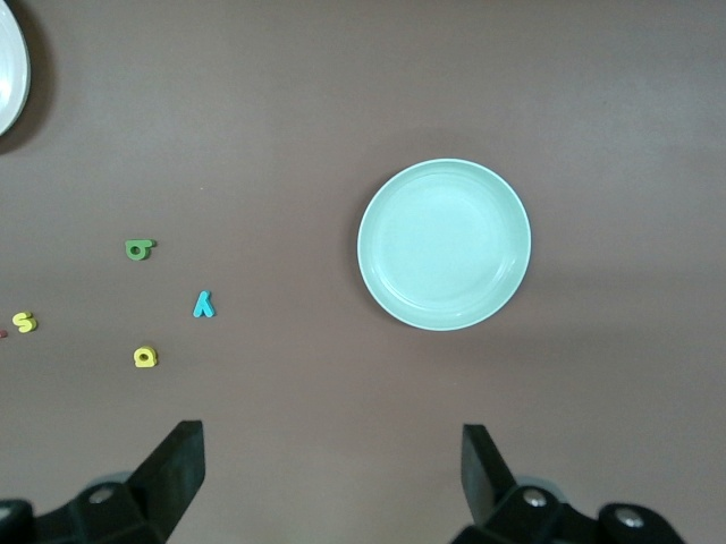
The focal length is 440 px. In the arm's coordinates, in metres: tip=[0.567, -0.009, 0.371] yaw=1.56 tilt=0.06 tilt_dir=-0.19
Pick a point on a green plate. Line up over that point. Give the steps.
Green plate: pixel (445, 237)
Where the gripper would land: (357, 268)
Error right in the image ≈ 0.106 m
Error up in the image ≈ 0.037 m
Image right, in the arm's axes = (cos(yaw), sin(yaw)) = (cos(1.56), sin(1.56)) = (0.011, 1.000)
Image up, in the arm's axes = (-sin(yaw), cos(yaw)) = (-1.000, 0.011)
Move = error right * image right + error up * image up = 0.106 * (0.011, 1.000) + 0.037 * (-1.000, 0.011) = (-0.036, 0.106) m
New position = tip + move = (0.567, -0.009) + (-0.036, 0.106) = (0.531, 0.097) m
Distance to move = sqrt((-0.036)^2 + 0.106^2) = 0.112 m
Already lined up (within 0.02 m)? 0.112 >= 0.02, so no
